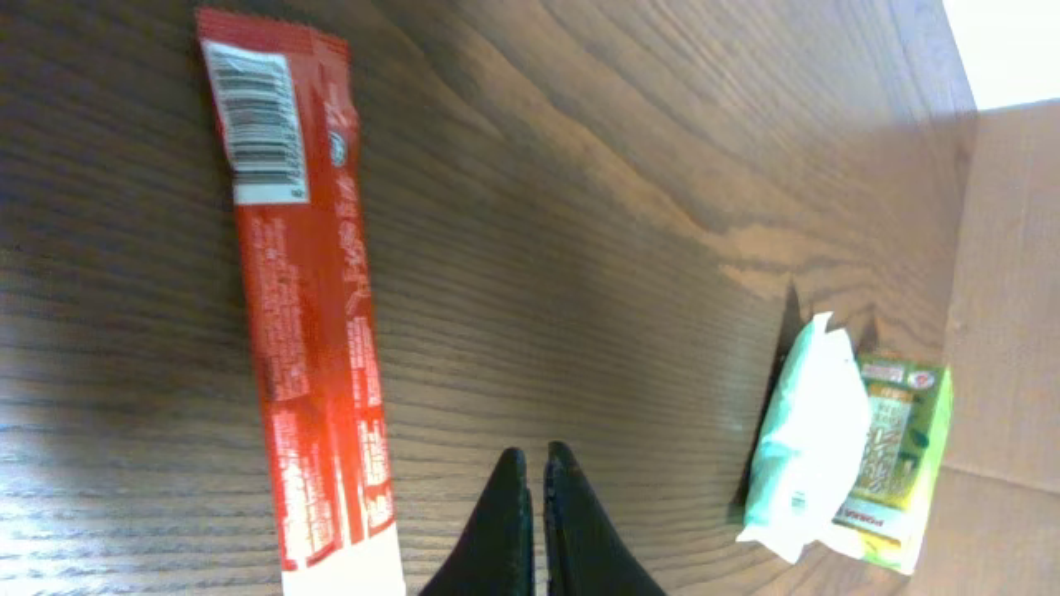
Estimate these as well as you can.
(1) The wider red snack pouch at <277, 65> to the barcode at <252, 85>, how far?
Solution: About 0.7 centimeters
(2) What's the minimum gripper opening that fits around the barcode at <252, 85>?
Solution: About 1.5 centimeters
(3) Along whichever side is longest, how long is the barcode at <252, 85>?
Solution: About 3.2 centimeters
